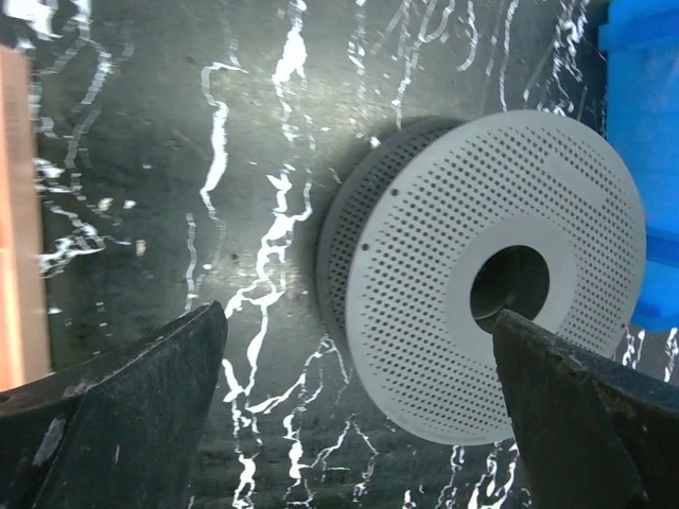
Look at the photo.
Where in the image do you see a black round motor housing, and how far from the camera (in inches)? not in the image
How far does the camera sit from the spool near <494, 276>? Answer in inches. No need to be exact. 12 inches
